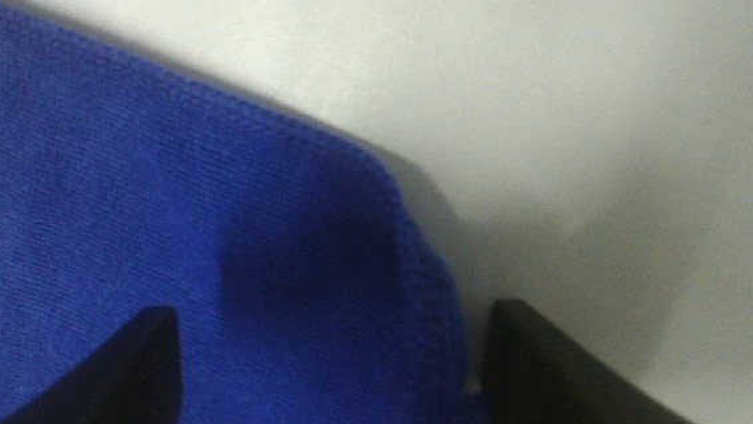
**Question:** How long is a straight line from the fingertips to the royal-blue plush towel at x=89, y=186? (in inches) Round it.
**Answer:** Approximately 2 inches.

